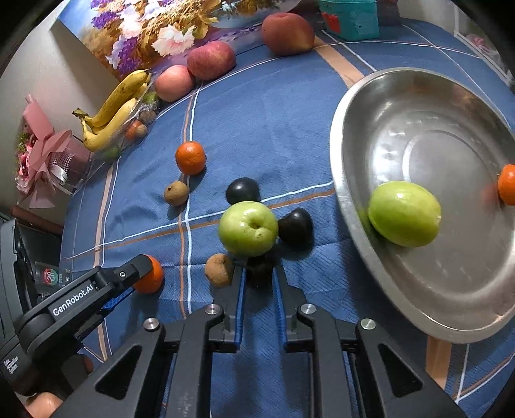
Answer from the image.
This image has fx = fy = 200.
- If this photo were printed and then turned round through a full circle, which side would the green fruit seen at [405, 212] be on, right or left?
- right
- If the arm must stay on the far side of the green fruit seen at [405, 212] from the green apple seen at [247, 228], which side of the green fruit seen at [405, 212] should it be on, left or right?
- right
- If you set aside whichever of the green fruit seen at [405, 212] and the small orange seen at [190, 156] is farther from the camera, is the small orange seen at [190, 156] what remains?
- no
